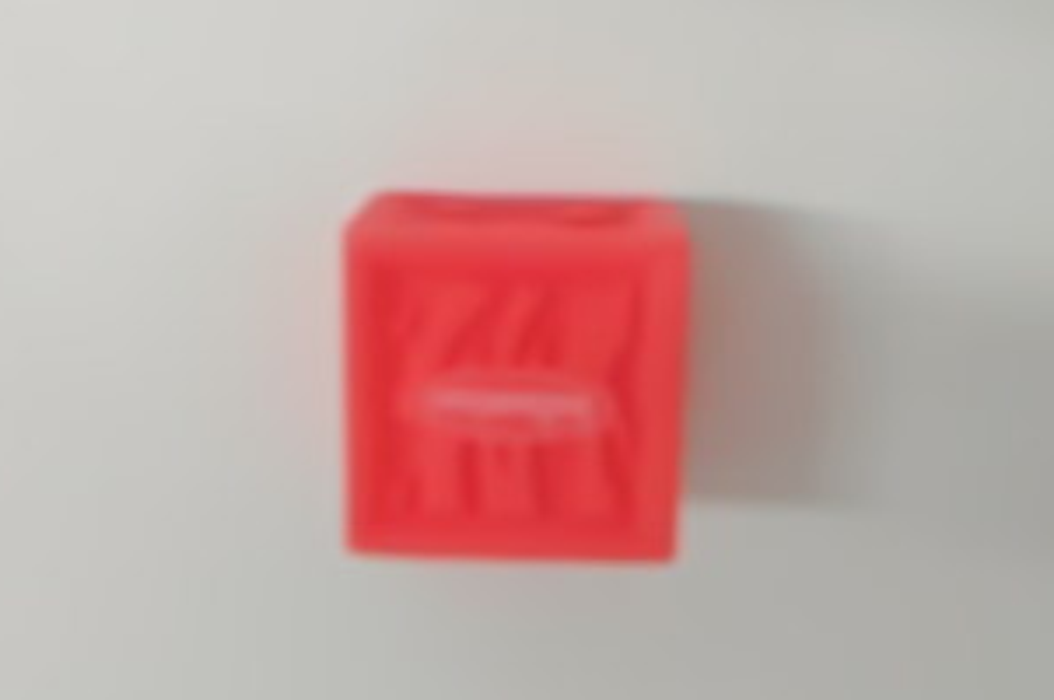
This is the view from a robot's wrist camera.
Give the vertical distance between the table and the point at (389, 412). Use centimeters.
approx. 5.2 centimetres
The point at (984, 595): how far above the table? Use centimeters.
approx. 0.0 centimetres
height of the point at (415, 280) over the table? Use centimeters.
approx. 5.2 centimetres
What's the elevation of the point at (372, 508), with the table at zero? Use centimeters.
approx. 5.3 centimetres
